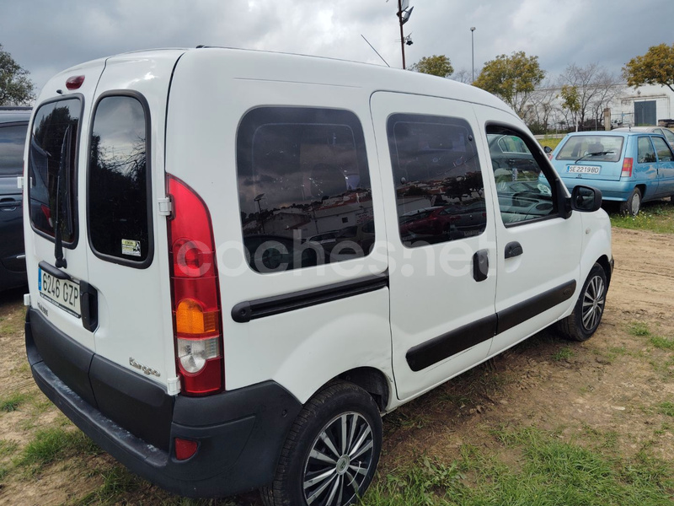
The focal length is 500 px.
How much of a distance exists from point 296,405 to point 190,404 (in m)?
0.41

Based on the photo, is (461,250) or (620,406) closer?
(461,250)

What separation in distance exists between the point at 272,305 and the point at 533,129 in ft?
134

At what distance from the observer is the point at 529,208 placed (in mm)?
3301

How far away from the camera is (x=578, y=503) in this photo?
2.35m

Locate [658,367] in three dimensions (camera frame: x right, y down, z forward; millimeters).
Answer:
(2381, 846, 3697)

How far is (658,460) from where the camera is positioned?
2656 mm

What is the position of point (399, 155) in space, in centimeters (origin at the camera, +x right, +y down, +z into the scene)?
(30, -47, 239)

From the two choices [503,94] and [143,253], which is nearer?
[143,253]

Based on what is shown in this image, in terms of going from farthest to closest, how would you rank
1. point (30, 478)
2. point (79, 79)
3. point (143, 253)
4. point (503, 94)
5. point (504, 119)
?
point (503, 94)
point (504, 119)
point (30, 478)
point (79, 79)
point (143, 253)

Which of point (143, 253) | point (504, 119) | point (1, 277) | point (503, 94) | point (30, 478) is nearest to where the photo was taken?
point (143, 253)

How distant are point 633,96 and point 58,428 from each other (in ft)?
166

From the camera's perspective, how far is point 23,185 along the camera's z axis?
277 centimetres

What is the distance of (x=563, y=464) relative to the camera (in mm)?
2605

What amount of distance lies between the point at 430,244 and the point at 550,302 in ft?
4.73

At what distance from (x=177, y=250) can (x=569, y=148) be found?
9.84m

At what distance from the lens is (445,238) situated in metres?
2.60

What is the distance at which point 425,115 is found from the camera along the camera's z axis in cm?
256

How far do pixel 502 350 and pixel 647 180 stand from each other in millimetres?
8410

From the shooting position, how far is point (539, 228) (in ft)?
10.6

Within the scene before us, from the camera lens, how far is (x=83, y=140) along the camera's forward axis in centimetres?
208

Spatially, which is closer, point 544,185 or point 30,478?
point 30,478

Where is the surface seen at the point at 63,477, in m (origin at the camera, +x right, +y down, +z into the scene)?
(-1.41, 1.16, 2.58)
